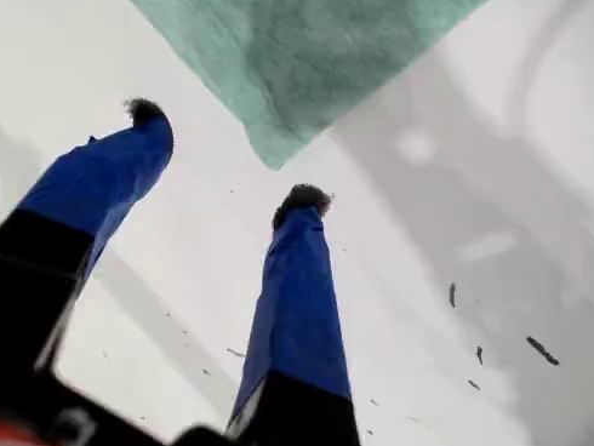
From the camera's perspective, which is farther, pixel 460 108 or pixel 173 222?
pixel 173 222

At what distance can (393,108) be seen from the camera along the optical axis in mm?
225

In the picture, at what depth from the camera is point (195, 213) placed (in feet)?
0.973

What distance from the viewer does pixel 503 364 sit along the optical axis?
0.255 metres

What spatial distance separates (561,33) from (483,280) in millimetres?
97

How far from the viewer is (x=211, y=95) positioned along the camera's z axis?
0.259 metres

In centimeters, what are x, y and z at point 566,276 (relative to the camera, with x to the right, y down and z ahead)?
(10.0, 2.0, 22.5)

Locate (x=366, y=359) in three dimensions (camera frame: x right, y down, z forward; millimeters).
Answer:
(34, 66, 288)

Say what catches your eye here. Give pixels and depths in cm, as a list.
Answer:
- shirt [317, 22]: 22.4 cm

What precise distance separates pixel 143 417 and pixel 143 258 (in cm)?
13.4

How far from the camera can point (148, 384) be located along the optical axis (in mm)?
382

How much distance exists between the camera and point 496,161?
0.217 metres

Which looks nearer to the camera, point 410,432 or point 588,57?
point 588,57

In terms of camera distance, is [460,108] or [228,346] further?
[228,346]

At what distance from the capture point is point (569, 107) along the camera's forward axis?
7.79 inches

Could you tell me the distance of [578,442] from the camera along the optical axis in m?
0.257

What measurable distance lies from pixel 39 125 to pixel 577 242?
0.869 feet

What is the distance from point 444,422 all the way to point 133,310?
0.616ft
